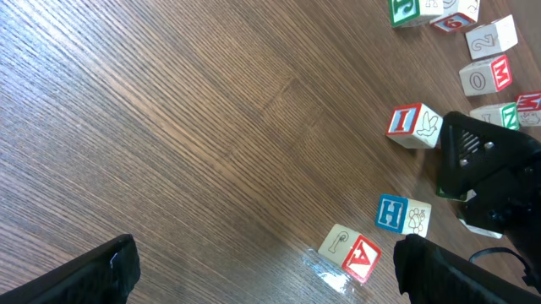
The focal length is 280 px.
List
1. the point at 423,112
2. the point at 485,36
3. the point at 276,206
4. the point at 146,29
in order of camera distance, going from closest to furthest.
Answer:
the point at 146,29 < the point at 276,206 < the point at 423,112 < the point at 485,36

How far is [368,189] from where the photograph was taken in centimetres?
24.5

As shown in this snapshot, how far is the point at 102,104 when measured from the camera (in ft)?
0.525

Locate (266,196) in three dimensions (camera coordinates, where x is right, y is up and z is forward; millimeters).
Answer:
(-3, -32, 205)

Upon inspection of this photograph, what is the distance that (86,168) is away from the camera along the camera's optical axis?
15.8 cm

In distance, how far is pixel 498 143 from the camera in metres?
0.197

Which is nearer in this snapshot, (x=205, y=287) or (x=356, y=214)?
(x=205, y=287)

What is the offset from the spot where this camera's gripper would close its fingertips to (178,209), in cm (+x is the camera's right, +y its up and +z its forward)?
(-5.9, -0.3, 8.4)

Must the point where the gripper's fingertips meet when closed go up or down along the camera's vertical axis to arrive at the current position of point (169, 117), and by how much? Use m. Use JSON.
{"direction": "up", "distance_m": 0.056}

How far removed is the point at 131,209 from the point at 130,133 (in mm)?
47

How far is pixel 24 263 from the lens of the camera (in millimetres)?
147

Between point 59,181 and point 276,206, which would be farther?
point 276,206

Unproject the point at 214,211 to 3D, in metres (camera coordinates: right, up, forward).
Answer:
(-0.039, -0.040, 0.189)

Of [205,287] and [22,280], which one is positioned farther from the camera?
[205,287]

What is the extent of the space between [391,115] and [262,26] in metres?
0.142

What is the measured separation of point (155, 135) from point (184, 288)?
0.103 metres

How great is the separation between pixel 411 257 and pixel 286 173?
12.7 cm

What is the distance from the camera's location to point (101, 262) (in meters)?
0.076

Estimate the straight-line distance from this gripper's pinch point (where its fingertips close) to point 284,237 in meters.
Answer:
0.121

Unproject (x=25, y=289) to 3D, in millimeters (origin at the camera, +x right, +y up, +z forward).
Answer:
(-53, -29, 59)

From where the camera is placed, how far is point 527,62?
0.348 m

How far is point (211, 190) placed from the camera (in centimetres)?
18.8

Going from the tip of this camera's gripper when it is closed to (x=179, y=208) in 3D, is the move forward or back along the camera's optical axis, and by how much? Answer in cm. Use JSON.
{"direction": "forward", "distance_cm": 8.4}

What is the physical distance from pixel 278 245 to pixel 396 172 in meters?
0.133

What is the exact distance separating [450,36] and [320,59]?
0.169 metres

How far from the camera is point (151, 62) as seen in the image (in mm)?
170

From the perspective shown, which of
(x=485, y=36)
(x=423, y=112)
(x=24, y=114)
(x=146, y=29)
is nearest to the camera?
(x=24, y=114)
